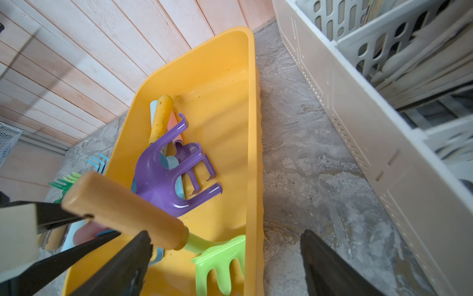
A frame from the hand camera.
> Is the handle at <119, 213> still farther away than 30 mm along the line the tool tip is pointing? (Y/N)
N
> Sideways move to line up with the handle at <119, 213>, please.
left by 71 mm
